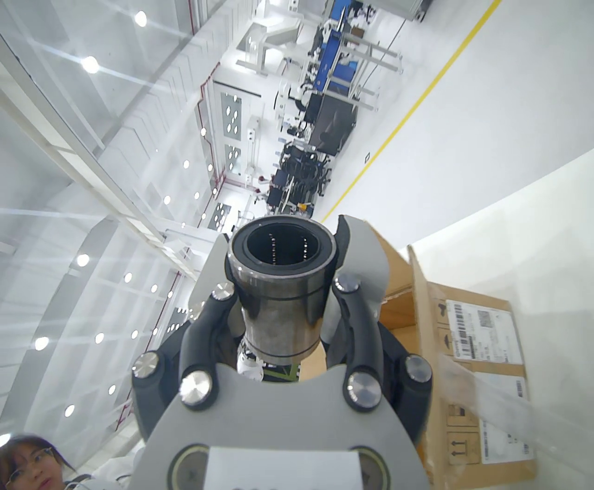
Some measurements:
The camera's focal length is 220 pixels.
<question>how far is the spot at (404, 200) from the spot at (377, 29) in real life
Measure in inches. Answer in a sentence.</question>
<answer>Taking depth into account, the spot at (377, 29) and the spot at (404, 200) are 158.1 in apart.</answer>
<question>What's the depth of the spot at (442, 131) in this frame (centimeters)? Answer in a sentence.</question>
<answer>In camera coordinates, the spot at (442, 131) has a depth of 160.5 cm.</answer>
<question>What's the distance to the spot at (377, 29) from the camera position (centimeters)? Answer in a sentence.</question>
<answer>The depth of the spot at (377, 29) is 378.0 cm.</answer>
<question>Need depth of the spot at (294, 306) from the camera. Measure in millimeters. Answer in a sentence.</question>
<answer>The spot at (294, 306) lies at roughly 94 mm from the camera.</answer>
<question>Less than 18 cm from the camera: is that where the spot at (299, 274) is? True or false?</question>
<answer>True</answer>
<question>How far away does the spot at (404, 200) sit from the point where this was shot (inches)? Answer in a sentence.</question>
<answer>The spot at (404, 200) appears at a camera distance of 73.9 in.</answer>
